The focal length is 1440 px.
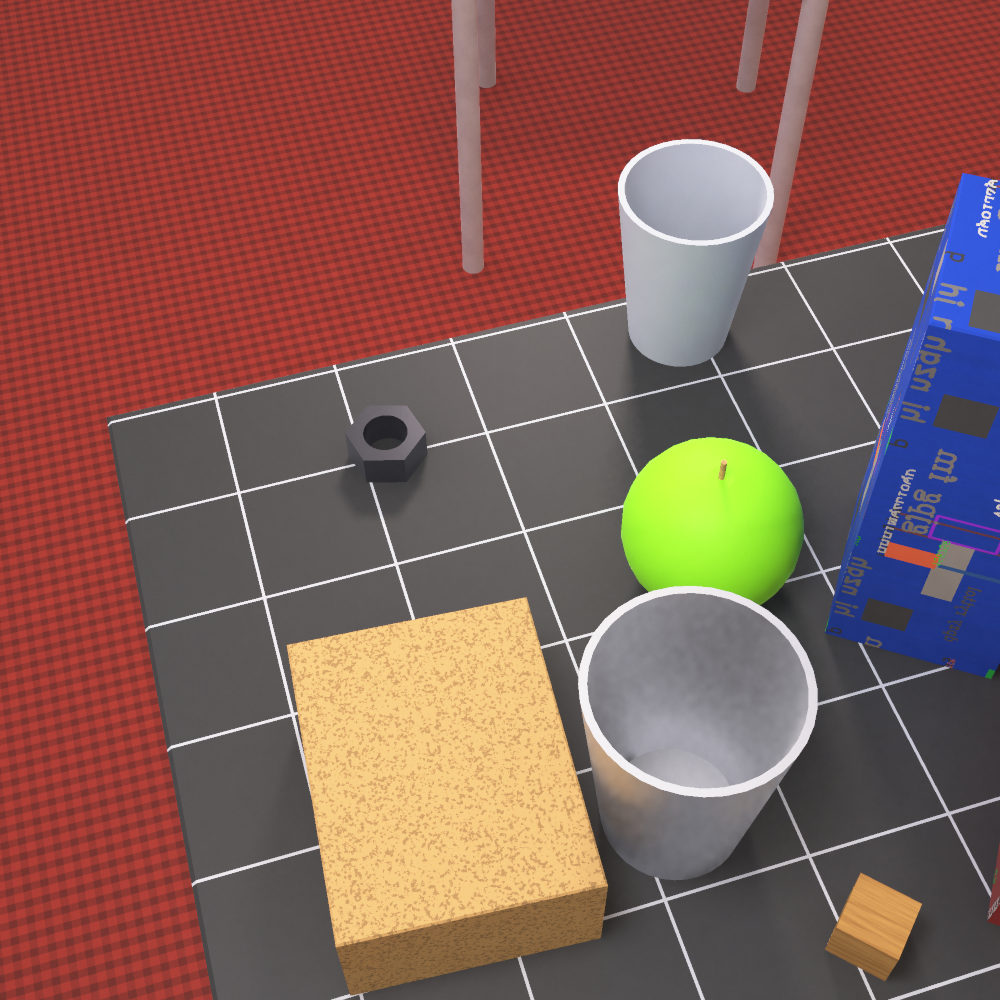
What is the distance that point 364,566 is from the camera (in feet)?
2.090

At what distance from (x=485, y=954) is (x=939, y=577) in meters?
0.224

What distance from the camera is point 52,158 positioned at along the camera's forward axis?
79.93 inches

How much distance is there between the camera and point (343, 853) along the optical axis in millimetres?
502

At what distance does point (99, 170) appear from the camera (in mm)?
2014

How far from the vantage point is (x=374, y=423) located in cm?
66.8

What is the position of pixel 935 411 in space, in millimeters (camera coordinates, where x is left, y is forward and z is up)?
(-148, 488, 30)

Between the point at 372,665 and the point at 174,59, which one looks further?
the point at 174,59

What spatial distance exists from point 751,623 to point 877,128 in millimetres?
1706

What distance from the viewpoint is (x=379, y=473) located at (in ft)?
2.160

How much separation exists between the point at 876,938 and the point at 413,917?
6.54 inches

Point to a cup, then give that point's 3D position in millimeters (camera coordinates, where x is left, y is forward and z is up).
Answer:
(691,723), at (-75, 564, -88)

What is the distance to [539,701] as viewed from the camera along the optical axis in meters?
0.536

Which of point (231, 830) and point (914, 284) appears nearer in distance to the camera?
point (231, 830)

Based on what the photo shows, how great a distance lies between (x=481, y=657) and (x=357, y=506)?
136mm

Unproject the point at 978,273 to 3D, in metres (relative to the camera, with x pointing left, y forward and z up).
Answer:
(-0.156, 0.471, 0.074)

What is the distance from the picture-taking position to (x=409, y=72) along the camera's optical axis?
2.135 metres

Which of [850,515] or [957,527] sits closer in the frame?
[957,527]
